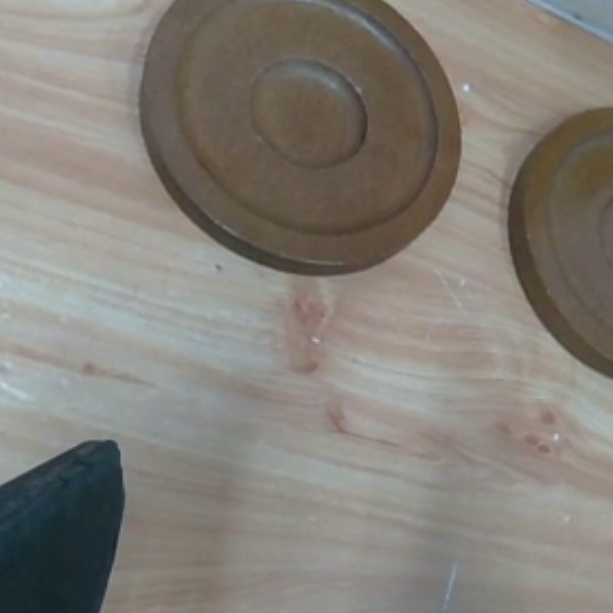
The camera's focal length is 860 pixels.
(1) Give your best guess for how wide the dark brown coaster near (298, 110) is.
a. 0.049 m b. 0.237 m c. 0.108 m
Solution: c
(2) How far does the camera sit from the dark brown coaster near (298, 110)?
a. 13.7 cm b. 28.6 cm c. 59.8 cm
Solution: b
